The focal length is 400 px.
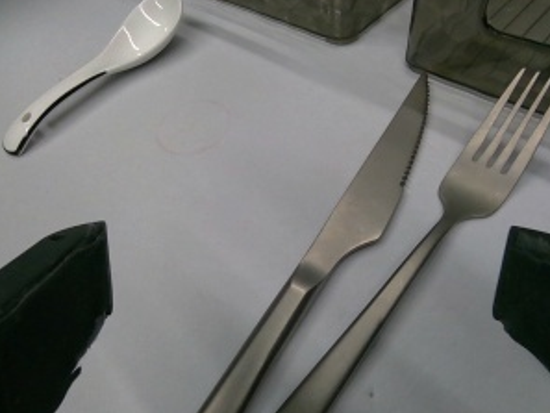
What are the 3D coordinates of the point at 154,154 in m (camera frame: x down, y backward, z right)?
(-0.025, -0.194, -0.059)

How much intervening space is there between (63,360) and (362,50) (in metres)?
0.204

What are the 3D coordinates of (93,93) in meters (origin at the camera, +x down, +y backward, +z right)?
(-0.066, -0.231, -0.106)

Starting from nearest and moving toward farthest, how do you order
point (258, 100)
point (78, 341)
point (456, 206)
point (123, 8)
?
point (78, 341) < point (456, 206) < point (258, 100) < point (123, 8)

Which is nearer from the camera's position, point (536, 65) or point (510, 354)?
point (510, 354)

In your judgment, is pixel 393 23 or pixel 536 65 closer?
pixel 536 65

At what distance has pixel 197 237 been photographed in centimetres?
16.3

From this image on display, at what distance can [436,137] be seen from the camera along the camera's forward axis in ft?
0.578

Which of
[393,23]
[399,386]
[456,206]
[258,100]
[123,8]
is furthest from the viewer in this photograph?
[123,8]

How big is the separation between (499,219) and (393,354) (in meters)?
0.065

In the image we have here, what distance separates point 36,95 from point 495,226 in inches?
10.01

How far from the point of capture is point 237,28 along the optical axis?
0.248 metres

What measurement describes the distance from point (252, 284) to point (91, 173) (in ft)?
0.338

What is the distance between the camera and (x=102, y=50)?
0.781 feet

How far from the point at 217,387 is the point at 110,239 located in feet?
0.261

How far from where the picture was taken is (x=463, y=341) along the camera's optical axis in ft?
0.418

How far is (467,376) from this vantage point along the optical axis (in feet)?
0.399

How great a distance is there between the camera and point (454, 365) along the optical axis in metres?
0.124

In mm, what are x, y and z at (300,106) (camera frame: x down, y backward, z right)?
(-49, -199, 13)

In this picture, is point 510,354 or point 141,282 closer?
point 510,354

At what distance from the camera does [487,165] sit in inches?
6.50

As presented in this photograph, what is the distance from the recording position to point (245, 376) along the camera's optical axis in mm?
127

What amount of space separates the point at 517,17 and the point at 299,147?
14.2 cm
